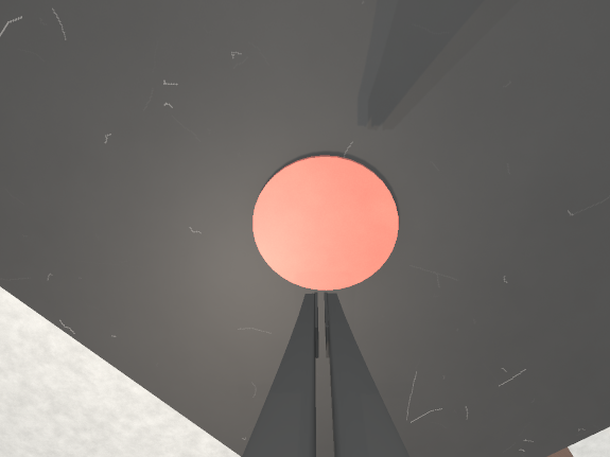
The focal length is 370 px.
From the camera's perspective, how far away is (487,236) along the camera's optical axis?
0.760ft

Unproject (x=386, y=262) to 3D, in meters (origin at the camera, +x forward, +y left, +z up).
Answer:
(0.243, -0.054, -0.022)

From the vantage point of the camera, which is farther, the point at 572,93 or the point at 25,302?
the point at 25,302

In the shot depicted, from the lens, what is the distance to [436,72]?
194 millimetres

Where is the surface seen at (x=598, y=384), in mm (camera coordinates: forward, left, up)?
(276, -221, -117)

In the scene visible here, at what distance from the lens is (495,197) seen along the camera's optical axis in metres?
0.221

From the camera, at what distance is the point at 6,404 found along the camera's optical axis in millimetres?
1690

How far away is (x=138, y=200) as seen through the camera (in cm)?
23.4

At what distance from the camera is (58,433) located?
175.2 centimetres

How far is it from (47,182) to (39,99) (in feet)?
0.167

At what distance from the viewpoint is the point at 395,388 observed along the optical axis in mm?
288

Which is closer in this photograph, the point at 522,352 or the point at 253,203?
the point at 253,203

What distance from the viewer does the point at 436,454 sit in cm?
31.6

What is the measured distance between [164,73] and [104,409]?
1902mm

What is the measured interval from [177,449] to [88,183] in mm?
1911

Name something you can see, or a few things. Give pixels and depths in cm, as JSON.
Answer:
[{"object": "coaster", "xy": [325, 223], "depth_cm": 22.9}]

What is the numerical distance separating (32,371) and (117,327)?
175.2 cm
